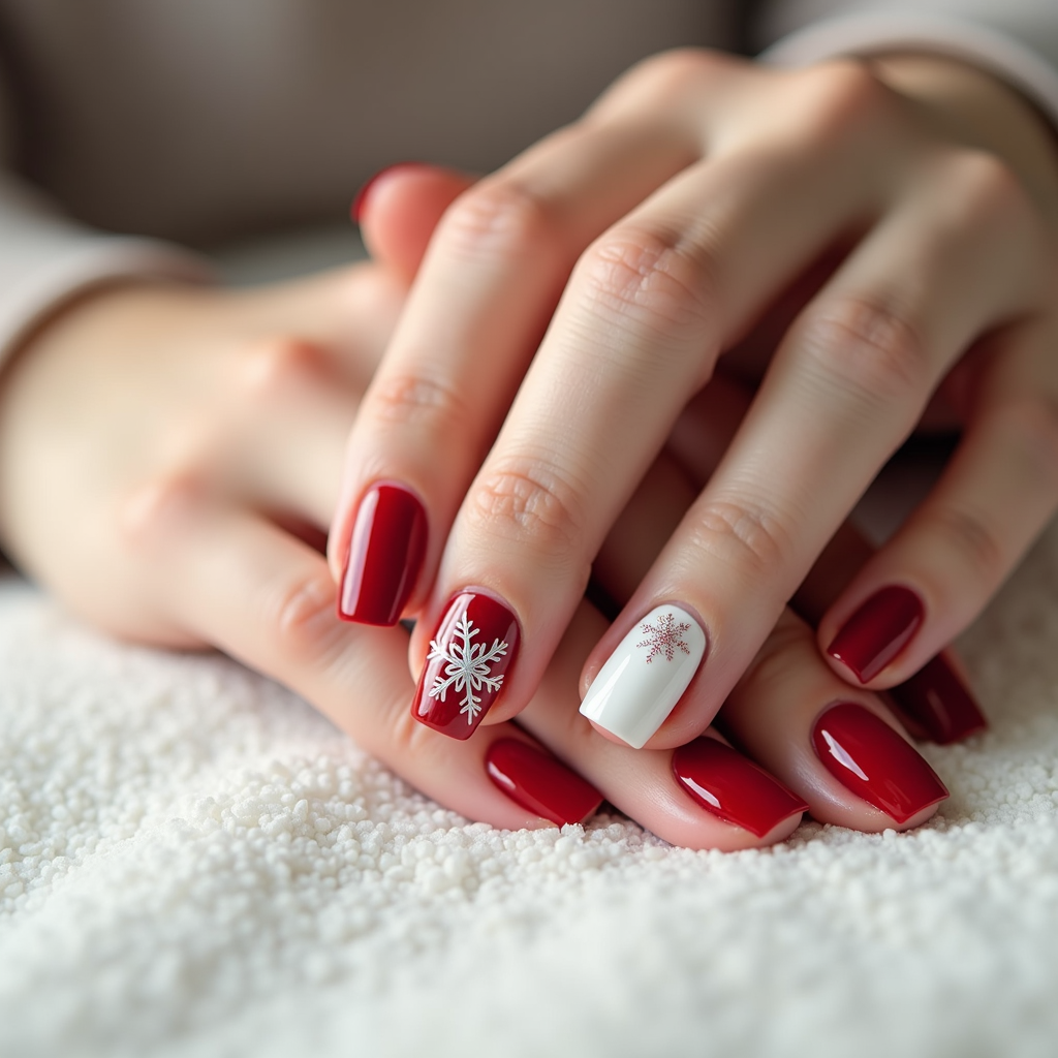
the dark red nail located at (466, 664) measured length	0.6 inches
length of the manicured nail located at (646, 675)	0.6 inches
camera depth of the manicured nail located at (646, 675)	6.4 inches
